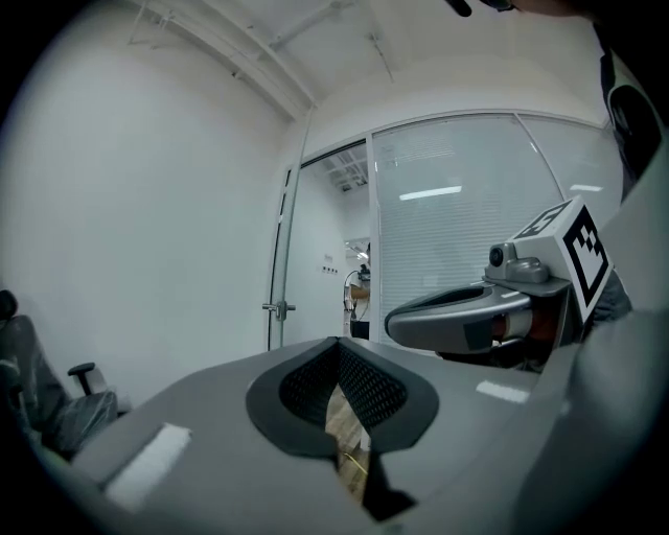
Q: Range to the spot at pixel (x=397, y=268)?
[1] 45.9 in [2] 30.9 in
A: 2
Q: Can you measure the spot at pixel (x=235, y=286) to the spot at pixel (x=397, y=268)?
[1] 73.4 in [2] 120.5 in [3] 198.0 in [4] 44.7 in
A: 4
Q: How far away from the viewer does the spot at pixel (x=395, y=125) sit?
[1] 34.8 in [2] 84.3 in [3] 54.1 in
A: 1
